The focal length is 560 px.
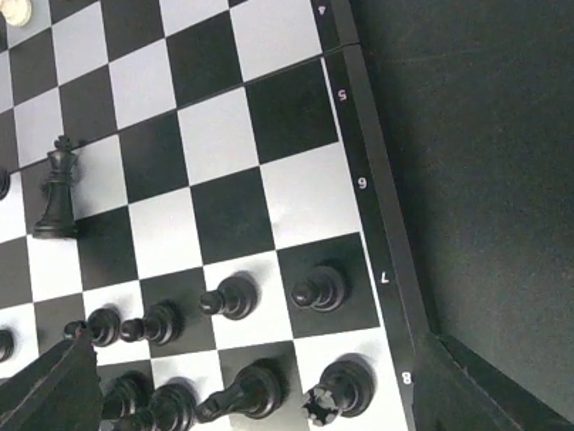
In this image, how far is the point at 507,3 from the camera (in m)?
0.19

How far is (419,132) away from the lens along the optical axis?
197mm

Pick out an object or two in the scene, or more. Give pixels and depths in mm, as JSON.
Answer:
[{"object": "black back rows", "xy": [257, 391], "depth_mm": 191}]

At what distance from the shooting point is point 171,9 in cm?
22.4

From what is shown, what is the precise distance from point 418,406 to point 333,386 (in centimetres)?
8.1

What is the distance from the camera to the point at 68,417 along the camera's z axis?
7.9 centimetres

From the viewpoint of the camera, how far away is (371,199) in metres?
0.19

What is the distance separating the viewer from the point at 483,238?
18.8 cm

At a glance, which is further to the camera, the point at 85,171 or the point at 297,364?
the point at 85,171

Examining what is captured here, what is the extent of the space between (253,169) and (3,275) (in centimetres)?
14.2

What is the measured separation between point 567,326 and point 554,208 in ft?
0.12

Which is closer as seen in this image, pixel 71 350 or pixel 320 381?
pixel 71 350

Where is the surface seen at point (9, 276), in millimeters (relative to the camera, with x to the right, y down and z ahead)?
(-133, 29, 258)

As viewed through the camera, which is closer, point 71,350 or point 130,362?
point 71,350

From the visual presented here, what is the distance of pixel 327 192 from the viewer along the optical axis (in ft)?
0.64

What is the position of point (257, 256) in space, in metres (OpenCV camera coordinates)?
(-0.011, 0.015, 0.204)

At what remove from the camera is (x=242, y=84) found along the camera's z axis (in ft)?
0.69

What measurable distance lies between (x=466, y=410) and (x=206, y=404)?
116mm
